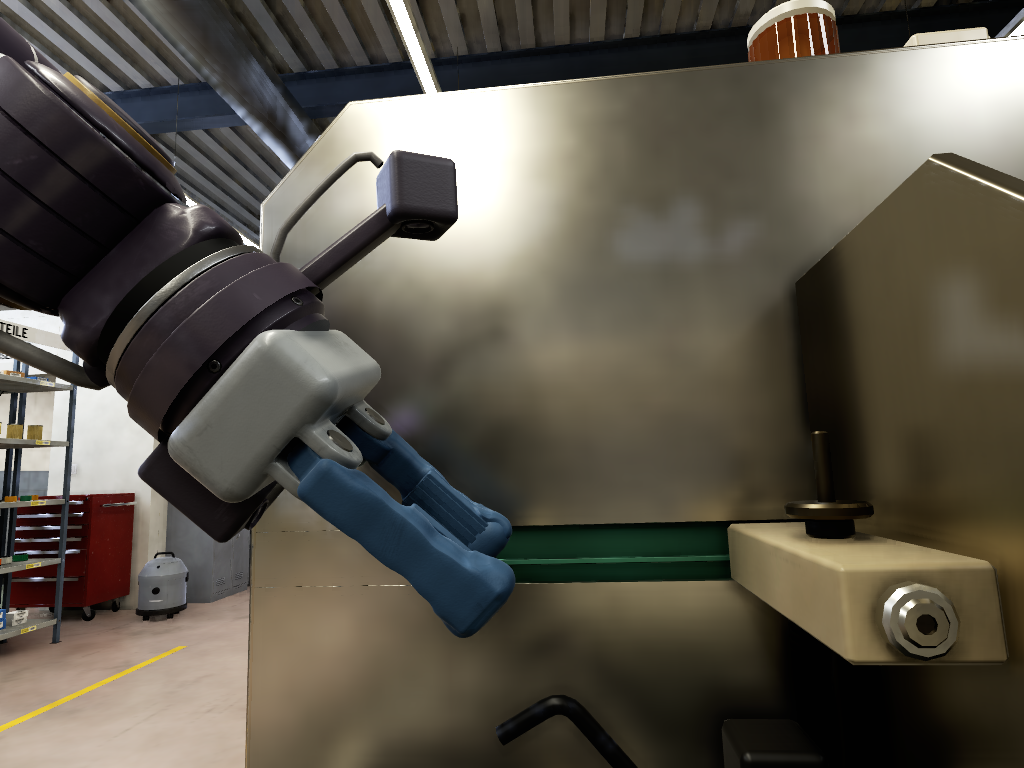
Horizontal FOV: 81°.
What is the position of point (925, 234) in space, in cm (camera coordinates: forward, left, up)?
(17.6, -12.1, 4.4)

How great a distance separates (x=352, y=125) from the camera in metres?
0.321

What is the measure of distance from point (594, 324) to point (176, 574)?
211.97 inches

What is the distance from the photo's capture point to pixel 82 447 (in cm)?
532.7

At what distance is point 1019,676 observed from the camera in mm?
146

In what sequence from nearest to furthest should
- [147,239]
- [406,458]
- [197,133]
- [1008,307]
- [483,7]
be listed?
[1008,307] → [147,239] → [406,458] → [483,7] → [197,133]

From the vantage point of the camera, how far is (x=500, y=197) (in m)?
0.306

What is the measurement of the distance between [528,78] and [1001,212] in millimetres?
5880

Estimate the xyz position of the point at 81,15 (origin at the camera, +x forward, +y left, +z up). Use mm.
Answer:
(4844, 3459, 2961)

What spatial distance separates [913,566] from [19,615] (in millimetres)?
5269

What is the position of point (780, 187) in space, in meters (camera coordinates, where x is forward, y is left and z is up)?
(0.292, -0.130, 0.095)

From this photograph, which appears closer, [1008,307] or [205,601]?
[1008,307]

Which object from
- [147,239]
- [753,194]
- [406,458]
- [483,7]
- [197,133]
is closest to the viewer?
[147,239]

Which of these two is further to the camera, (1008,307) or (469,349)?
(469,349)

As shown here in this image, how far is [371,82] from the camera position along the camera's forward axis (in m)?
5.537

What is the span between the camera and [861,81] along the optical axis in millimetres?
295

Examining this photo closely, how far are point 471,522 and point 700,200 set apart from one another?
191mm

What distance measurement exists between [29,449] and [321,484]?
31.123ft

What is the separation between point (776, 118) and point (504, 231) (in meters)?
0.144

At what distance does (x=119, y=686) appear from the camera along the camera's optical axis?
10.375 ft

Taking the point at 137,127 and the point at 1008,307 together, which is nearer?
the point at 1008,307

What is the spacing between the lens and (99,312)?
0.587ft

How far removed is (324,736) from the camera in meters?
0.279
